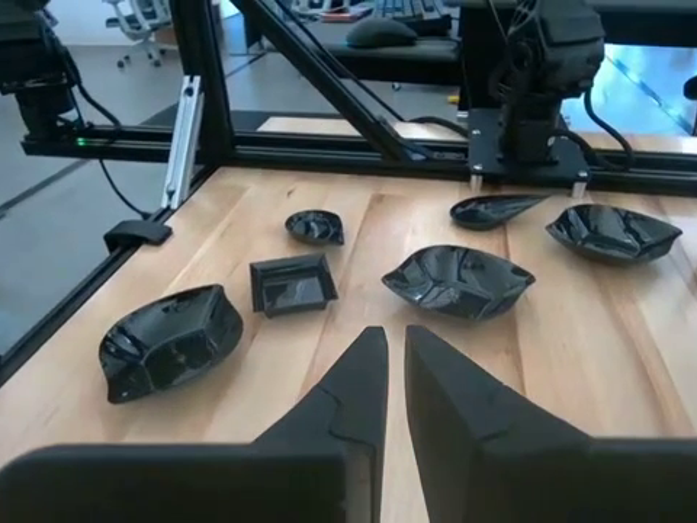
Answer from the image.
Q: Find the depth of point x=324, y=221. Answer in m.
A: 0.441 m.
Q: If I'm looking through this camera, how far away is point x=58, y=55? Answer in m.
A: 0.580 m.
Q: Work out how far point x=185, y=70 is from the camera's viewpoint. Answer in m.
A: 0.515 m.
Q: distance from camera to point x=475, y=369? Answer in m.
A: 0.081 m.
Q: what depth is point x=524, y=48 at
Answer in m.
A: 0.442 m.
